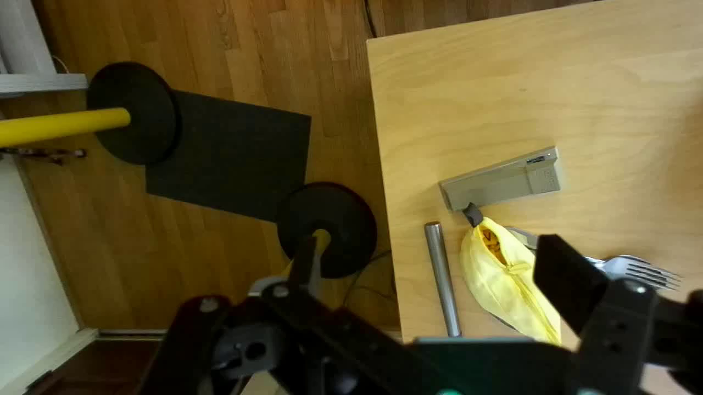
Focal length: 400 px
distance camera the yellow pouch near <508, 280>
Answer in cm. About 47.7 centimetres from the camera.
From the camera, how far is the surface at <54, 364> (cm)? 163.7 centimetres.
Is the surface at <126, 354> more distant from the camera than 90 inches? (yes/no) No
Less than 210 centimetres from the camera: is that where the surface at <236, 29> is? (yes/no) Yes
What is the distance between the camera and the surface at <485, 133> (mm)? Its depth is about 484 millimetres.
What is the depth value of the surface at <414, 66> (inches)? Close to 18.8 inches.
